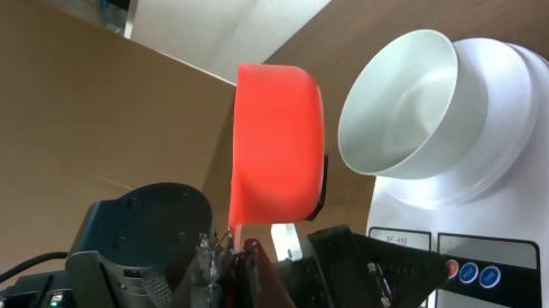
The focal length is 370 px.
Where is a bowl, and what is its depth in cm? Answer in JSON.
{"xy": [413, 113], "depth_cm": 31.3}
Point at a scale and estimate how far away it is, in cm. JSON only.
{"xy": [481, 214], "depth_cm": 24.3}
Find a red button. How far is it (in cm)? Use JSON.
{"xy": [454, 268], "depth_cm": 25.0}
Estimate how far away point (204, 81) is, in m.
1.127
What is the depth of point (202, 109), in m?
1.098
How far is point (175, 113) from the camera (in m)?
1.066
